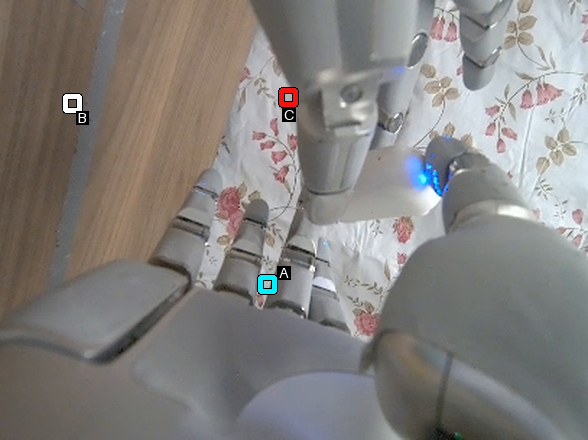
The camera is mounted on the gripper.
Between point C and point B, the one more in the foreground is point B.
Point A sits 23.2 in from the camera.
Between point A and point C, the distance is 11.9 in.
